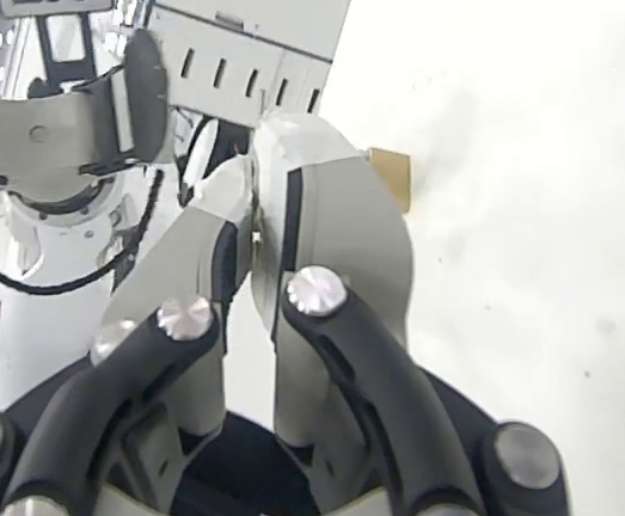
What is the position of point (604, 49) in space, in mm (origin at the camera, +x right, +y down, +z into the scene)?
(133, -94, 265)

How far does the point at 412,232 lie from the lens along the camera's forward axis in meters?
0.394

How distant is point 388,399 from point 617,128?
0.725ft

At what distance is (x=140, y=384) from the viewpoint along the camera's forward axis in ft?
0.270

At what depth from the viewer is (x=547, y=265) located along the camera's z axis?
0.279m

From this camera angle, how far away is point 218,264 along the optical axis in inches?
4.44

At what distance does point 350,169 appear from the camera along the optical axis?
11.8 centimetres

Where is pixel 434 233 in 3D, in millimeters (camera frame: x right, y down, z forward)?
(77, -16, 369)

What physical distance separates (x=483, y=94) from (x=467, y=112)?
1.7 centimetres

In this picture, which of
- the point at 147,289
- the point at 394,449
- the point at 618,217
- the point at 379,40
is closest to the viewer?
the point at 394,449

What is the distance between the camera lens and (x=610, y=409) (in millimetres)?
241

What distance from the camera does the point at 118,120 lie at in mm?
251

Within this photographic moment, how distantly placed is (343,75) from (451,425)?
52.9 cm

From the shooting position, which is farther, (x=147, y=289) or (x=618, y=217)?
(x=618, y=217)

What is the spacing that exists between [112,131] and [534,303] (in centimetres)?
20.9

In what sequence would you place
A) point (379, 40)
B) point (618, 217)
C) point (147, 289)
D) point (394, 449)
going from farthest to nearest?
point (379, 40), point (618, 217), point (147, 289), point (394, 449)

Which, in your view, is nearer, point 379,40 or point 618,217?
point 618,217

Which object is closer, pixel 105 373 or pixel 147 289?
pixel 105 373

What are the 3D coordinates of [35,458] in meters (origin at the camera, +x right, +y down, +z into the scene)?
(-0.033, 0.025, 0.070)

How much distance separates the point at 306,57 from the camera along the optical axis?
2.318 m

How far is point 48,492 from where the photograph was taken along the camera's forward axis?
0.067 meters
